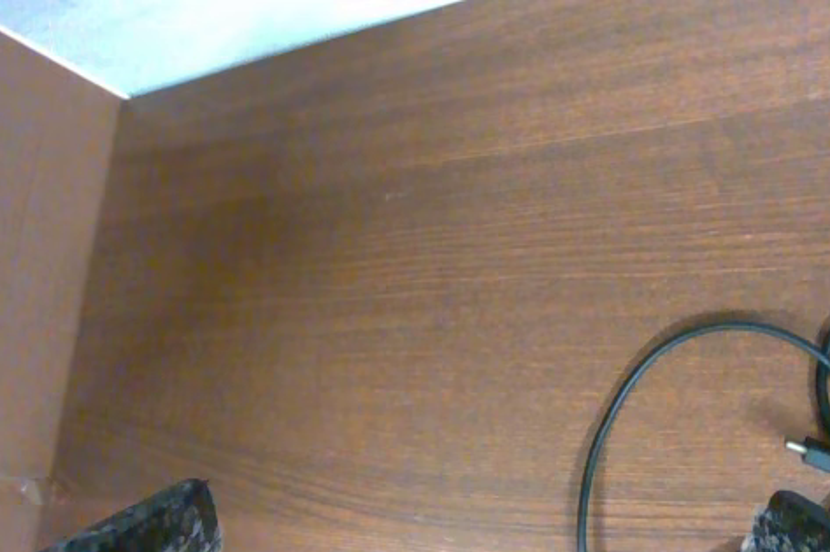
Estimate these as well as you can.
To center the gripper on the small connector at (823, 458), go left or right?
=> Relative to the gripper, the small connector at (823, 458) is on the right.
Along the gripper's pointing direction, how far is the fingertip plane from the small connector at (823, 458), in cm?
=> To be level with the small connector at (823, 458), the gripper must still advance 16.2 cm.
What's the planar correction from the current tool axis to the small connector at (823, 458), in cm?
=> In the gripper frame, pointing the fingers straight at the small connector at (823, 458) calls for a shift of 16.9 cm to the right and 12.4 cm down.
